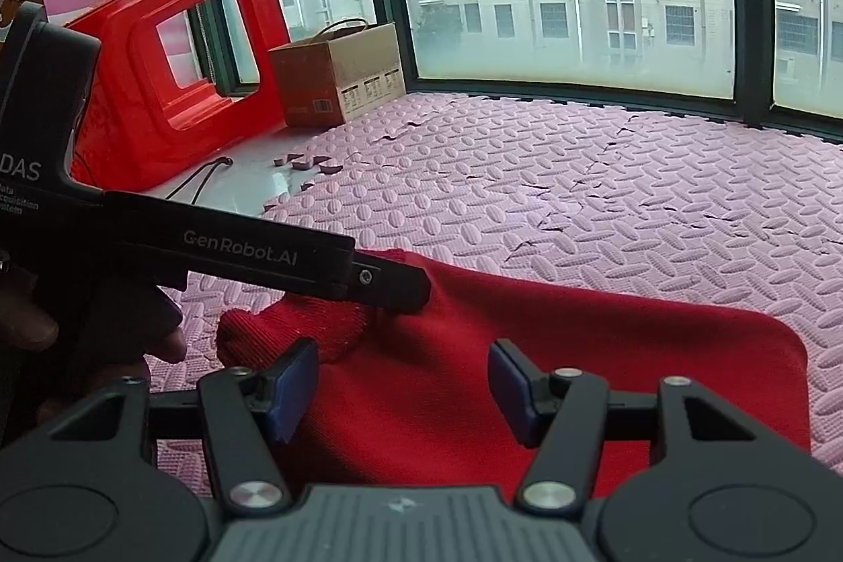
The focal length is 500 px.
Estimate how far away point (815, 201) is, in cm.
34.1
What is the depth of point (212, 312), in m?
0.351
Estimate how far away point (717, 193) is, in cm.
38.6
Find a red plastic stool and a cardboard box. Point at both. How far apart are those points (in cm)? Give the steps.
Red plastic stool: at (146, 128), depth ≈ 65.0 cm
Cardboard box: at (333, 76), depth ≈ 74.2 cm
Offset in the image plane ≈ 27.9 cm
Depth offset = 74.2 - 65.0 = 9.2 cm
Distance = sqrt(offset in the image plane^2 + depth offset^2) = sqrt(27.9^2 + 9.2^2) = 29.4 cm
